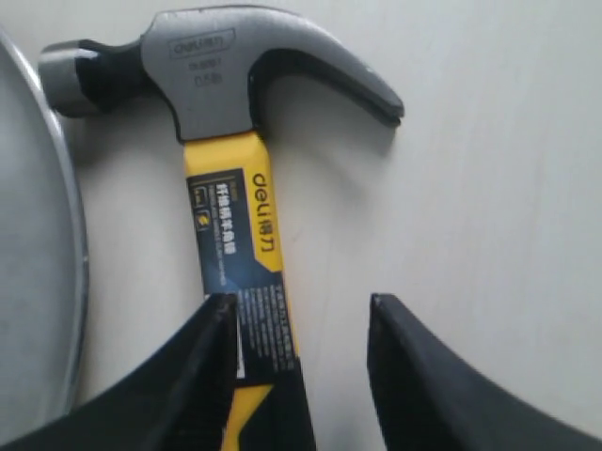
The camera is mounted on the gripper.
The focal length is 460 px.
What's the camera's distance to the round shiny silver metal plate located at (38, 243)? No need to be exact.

6 inches

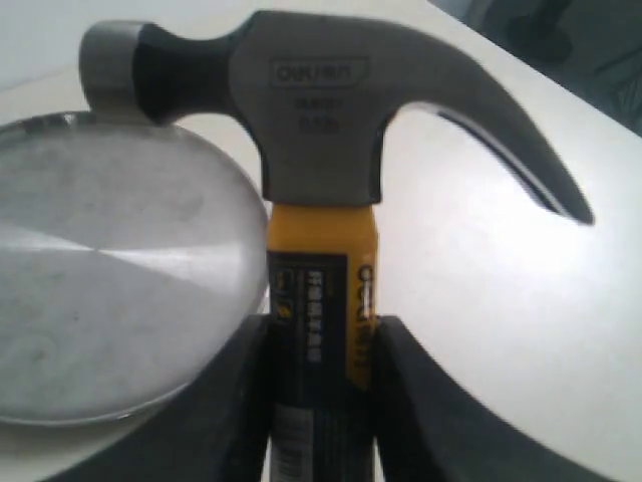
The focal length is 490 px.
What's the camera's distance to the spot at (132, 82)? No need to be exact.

4 inches

